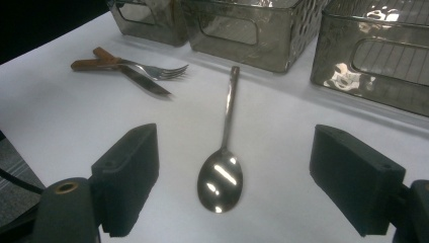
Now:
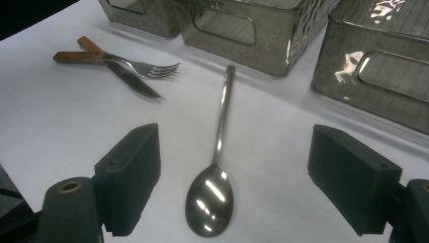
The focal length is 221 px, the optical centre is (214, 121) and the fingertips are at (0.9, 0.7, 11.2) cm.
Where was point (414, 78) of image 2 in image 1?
[408, 62]
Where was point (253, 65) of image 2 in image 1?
[256, 64]
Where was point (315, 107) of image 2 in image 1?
[315, 98]
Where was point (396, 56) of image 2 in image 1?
[389, 42]
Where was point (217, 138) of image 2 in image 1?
[225, 126]
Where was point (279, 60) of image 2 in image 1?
[280, 57]
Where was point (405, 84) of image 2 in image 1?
[399, 69]
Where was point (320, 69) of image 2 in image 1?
[318, 62]
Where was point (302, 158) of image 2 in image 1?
[304, 143]
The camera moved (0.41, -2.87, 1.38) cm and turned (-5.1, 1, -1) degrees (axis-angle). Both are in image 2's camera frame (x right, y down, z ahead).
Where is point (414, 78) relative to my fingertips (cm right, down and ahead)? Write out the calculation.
Match in image 1: (408, 62)
Lens distortion: small
With the camera's turn undone = (408, 62) rotated by (5.1, -1, 1) degrees = (408, 45)
Shift in y = 45 - 78 = -33 px
Pixels from centre = 45 - 121 = -76 px
Depth = (focal length * move down - pixels from centre * move ahead) / shift = (221 * (-2.87) - (-76) * 1.38) / (-33) = (-634.27 - (-104.88)) / (-33) = -529.39 / (-33) = 16.0 cm
Right of the camera ~ 14.7 cm
Down from the camera ~ -3.2 cm
From the fingertips = (right, down, depth) - fingertips = (14.7, -3.2, 16.0) - (0.9, 0.7, 11.2) = (13.8, -3.9, 4.8) cm
Between the fingers? no
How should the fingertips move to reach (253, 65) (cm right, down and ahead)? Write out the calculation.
Match in image 1: (256, 64)
Lens distortion: small
With the camera's turn undone = (256, 64) rotated by (5.1, -1, 1) degrees = (254, 43)
Shift in y = 43 - 65 = -22 px
Pixels from centre = 43 - 121 = -78 px
Depth = (focal length * move down - pixels from centre * move ahead) / shift = (221 * (-2.87) - (-78) * 1.38) / (-22) = (-634.27 - (-107.64)) / (-22) = -526.63 / (-22) = 23.9 cm
Right of the camera = (x - centre x) * depth / focal length = (253 - 214) * 23.9 / 221 = 4.2 cm
Down from the camera = (y - centre y) * depth / focal length = (65 - 121) * 23.9 / 221 = -6.1 cm
From the fingertips = (right, down, depth) - fingertips = (4.2, -6.1, 23.9) - (0.9, 0.7, 11.2) = (3.3, -6.8, 12.7) cm
Between the fingers? no
